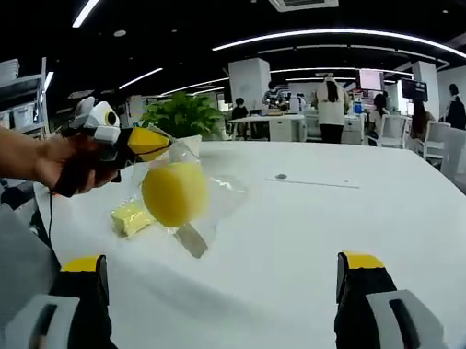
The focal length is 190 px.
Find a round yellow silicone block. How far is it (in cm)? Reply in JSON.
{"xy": [174, 193], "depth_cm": 19.3}
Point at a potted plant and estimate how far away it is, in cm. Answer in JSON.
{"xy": [180, 115], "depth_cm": 72.9}
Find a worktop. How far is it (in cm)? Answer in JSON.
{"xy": [313, 230], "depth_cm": 32.7}
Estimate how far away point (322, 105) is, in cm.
228.4
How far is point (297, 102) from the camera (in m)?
5.137
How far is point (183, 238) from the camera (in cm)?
20.5
